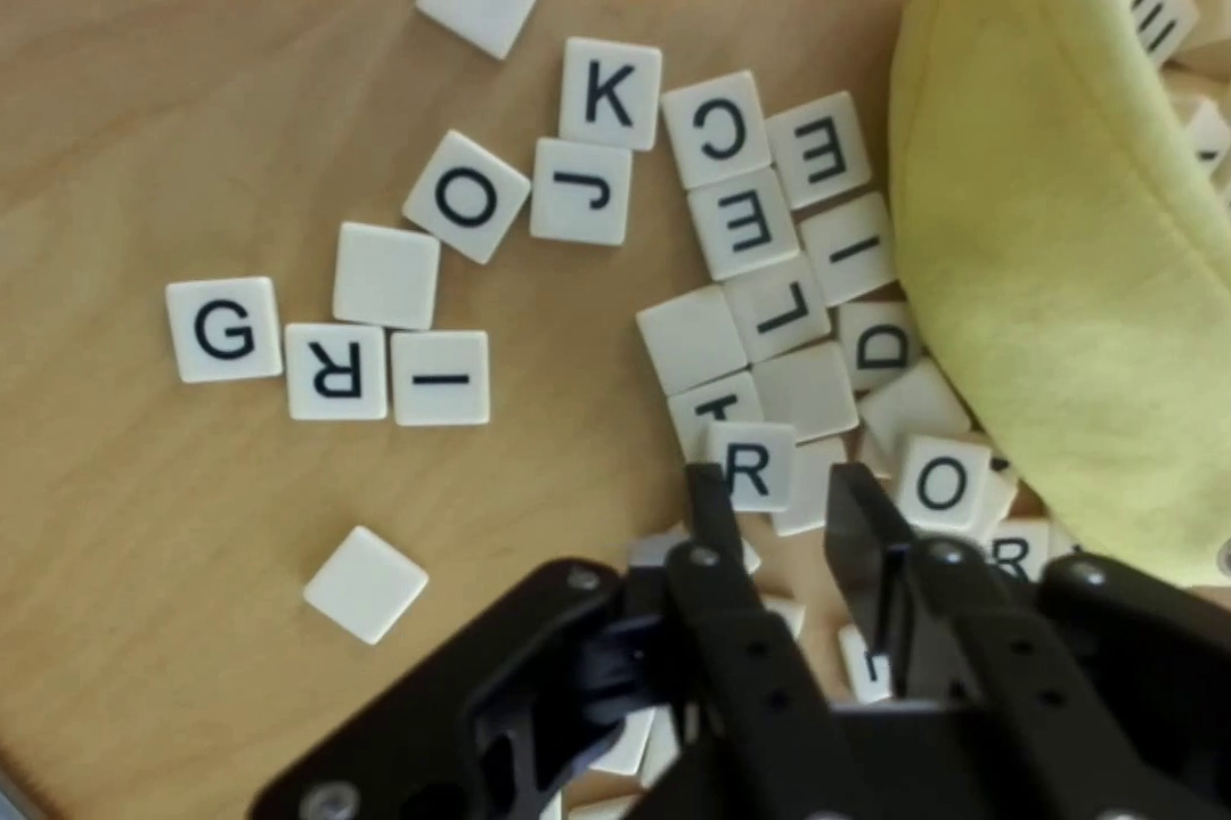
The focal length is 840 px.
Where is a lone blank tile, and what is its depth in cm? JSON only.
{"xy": [367, 583], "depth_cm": 17.6}
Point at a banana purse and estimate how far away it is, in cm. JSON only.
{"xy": [1036, 285], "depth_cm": 14.9}
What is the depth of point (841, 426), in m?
0.181
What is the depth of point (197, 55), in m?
0.155
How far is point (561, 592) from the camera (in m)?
0.115
